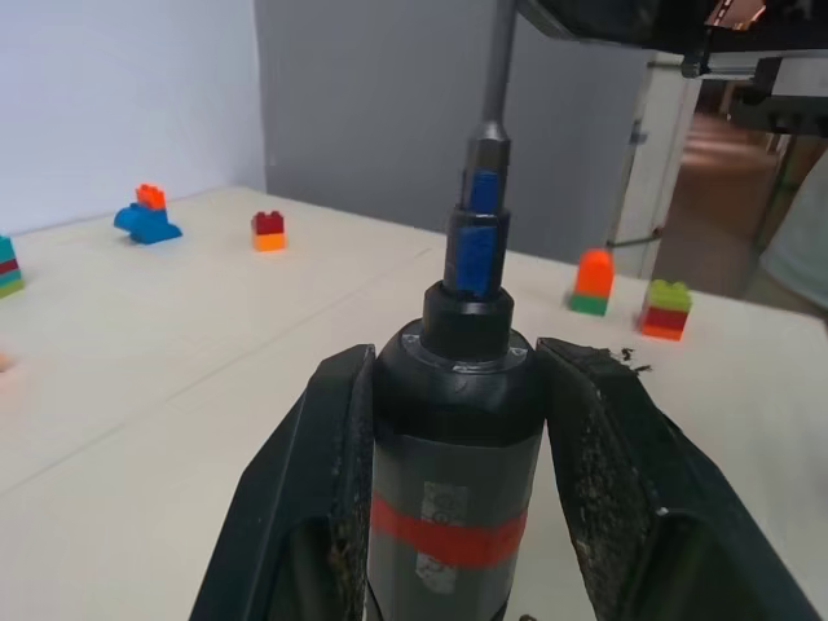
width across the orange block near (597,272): 3.2 centimeters.
